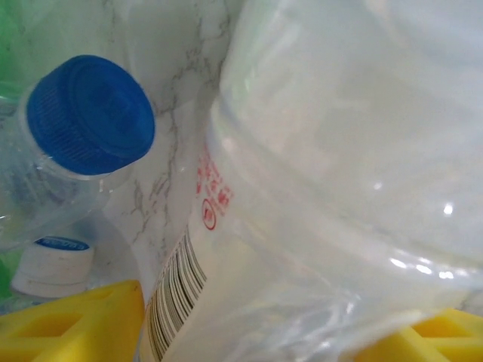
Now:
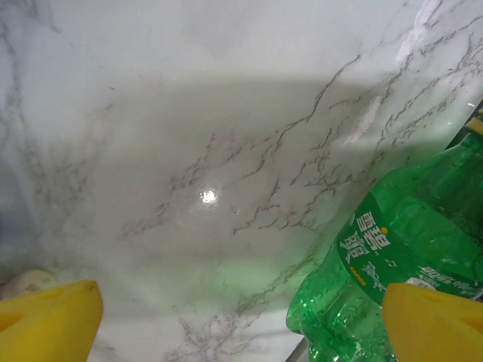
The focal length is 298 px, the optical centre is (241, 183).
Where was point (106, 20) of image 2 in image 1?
[325, 90]
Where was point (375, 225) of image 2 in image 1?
moved
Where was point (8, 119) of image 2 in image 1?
[150, 210]
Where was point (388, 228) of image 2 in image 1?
moved
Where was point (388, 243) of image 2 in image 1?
moved
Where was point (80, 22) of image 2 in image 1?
[282, 92]
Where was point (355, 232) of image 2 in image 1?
moved
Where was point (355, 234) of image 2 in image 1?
moved
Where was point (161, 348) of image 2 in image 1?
out of view
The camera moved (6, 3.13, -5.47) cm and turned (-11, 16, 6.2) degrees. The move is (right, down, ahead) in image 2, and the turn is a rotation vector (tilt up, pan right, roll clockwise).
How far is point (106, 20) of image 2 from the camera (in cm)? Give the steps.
Match in image 1: (325, 90)
Lens distortion: small
Corrected for the turn = (325, 90) rotated by (11, -16, -6.2) degrees = (229, 22)
Shift in x = 229 - 106 = 123 px
Pixels from centre = 229 - 241 = -12 px
Depth = (focal length * move right - pixels from centre * move ahead) / shift = (298 * 6 - (-12) * (-5.47)) / 123 = (1788 - 65.64) / 123 = 1722.36 / 123 = 14.0 cm
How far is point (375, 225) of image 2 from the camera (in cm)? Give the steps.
Match in image 1: it moved, so can't triangulate
Estimated depth ~ 13.0 cm
